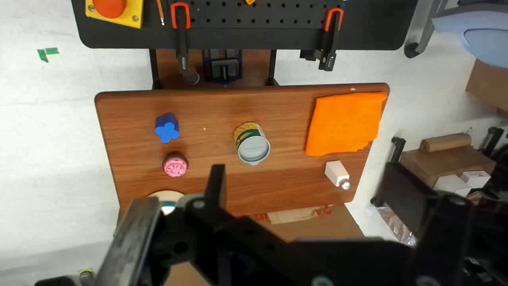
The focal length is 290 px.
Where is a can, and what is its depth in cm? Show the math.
Pixel: (251, 142)
Endpoints: (240, 124), (260, 161)
Apparent size = √((260 - 240)² + (161 - 124)²) = 42 px
True size ≈ 8.8 cm
Distance = focal length × true size / apparent size = 290 × 8.8 / 42 = 60.8 cm
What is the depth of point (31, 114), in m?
1.18
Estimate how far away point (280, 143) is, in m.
0.65
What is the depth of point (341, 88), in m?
0.61
